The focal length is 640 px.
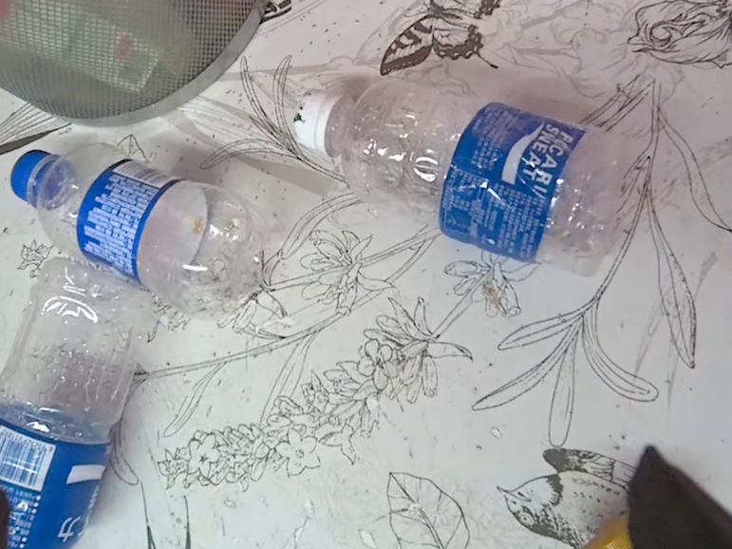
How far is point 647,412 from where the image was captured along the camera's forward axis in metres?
0.316

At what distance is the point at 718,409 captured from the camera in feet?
1.020

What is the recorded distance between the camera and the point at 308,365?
0.349 meters

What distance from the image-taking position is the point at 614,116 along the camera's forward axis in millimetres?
341

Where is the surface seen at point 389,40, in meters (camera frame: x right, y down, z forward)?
(0.014, -0.132, 0.372)

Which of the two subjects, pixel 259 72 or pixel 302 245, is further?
pixel 259 72

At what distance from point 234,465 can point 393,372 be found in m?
0.093

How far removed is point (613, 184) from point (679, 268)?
47mm

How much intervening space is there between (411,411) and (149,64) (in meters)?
0.226

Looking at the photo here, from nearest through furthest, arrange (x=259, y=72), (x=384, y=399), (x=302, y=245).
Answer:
(x=384, y=399) → (x=302, y=245) → (x=259, y=72)

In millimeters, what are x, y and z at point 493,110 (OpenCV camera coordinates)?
(58, -72, 294)

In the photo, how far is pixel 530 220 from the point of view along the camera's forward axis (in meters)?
0.284

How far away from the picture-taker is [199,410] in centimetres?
35.6

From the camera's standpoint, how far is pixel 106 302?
1.087 feet

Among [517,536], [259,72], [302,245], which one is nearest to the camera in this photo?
[517,536]

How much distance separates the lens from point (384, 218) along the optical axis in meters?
0.357

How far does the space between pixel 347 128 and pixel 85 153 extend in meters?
0.151

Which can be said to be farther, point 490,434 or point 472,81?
point 472,81

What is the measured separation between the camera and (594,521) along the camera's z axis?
0.313 meters

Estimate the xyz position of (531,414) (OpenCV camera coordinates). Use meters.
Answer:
(0.076, 0.058, 0.325)

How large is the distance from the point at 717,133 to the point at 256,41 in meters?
0.263

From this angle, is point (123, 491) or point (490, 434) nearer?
point (490, 434)

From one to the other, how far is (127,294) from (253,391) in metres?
0.082
